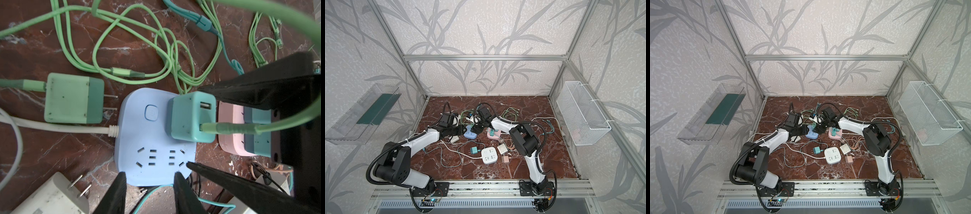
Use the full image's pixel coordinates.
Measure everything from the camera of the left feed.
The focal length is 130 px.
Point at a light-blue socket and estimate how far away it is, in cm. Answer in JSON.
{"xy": [152, 151], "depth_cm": 13.9}
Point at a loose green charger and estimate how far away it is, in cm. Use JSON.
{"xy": [74, 100], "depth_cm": 11.6}
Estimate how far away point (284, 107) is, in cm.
12.0
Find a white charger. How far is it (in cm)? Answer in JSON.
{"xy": [50, 200], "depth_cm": 10.5}
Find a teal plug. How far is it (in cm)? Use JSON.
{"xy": [190, 119], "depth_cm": 10.9}
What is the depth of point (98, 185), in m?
0.143
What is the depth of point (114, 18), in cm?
16.1
